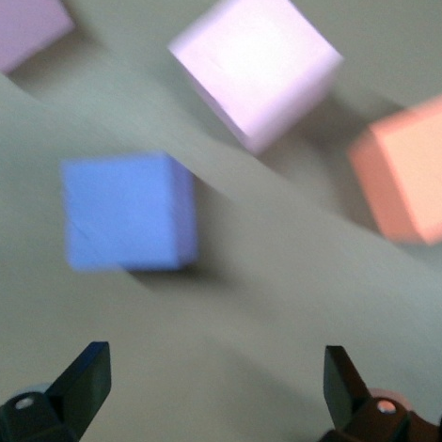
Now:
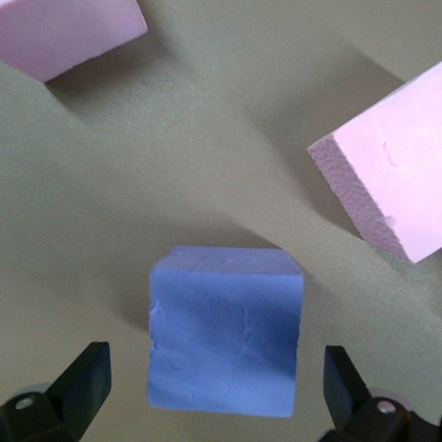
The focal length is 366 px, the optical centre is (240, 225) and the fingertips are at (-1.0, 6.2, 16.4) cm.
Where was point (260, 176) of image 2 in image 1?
[161, 113]
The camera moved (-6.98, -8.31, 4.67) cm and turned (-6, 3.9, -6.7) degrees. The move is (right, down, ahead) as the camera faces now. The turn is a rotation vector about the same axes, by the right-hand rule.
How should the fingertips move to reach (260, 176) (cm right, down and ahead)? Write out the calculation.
Match in image 1: (161, 113)
Lens distortion: small
Without the rotation = (161, 113) rotated by (6, -3.9, 6.7) degrees = (148, 57)
Shift in y = 57 - 176 = -119 px
Pixels from centre = 57 - 225 = -168 px
Depth = (focal length * move down - pixels from centre * move ahead) / shift = (366 * (-8.31) - (-168) * 4.67) / (-119) = (-3041.46 - (-784.56)) / (-119) = -2256.9 / (-119) = 19.0 cm
Right of the camera = (x - centre x) * depth / focal length = (260 - 240) * 19.0 / 366 = 1.0 cm
Down from the camera = (y - centre y) * depth / focal length = (176 - 225) * 19.0 / 366 = -2.5 cm
Offset = (right, down, depth) - fingertips = (1.0, -2.5, 19.0) - (-1.0, 6.2, 16.4) = (2.0, -8.7, 2.6) cm
Between the fingers? no
